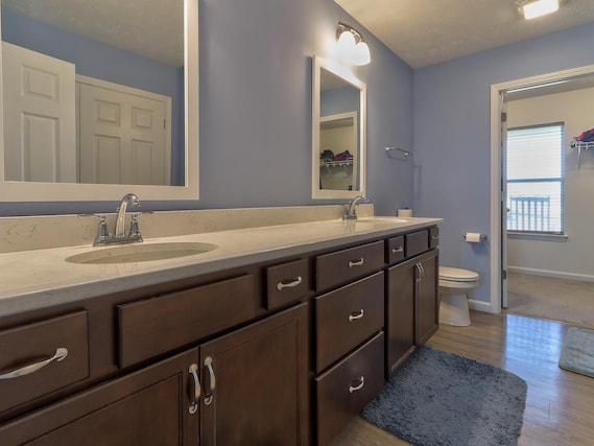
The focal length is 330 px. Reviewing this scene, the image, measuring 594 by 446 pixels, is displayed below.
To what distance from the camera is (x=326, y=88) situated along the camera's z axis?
210 centimetres

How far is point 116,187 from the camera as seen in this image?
1181mm

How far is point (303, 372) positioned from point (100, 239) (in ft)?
2.58

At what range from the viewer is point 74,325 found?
1.93ft

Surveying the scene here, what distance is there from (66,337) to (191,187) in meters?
0.87

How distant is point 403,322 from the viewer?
69.2 inches

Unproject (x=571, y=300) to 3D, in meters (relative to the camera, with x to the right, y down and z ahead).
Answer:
(2.75, 0.77, 3.17)

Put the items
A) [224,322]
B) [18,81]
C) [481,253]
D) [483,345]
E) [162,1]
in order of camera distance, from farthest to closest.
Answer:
[481,253] → [483,345] → [162,1] → [18,81] → [224,322]

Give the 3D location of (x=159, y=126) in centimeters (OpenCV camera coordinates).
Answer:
(-55, -38, 132)

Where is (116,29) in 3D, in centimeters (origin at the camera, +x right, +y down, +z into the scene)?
(-64, -69, 119)

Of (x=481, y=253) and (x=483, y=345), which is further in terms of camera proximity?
(x=481, y=253)

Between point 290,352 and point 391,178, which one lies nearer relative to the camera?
point 290,352

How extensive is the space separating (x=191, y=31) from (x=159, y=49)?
0.16 metres

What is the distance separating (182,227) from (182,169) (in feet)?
0.80

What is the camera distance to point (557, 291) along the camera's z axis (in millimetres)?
3449

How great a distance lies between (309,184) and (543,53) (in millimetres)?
2312

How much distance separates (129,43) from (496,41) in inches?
111

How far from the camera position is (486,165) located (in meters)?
2.87

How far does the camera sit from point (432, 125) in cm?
318

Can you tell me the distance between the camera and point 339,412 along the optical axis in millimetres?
1272

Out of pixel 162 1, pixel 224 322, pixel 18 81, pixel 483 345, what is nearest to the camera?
pixel 224 322

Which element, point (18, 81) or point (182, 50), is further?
point (182, 50)

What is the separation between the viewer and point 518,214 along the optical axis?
4326 mm
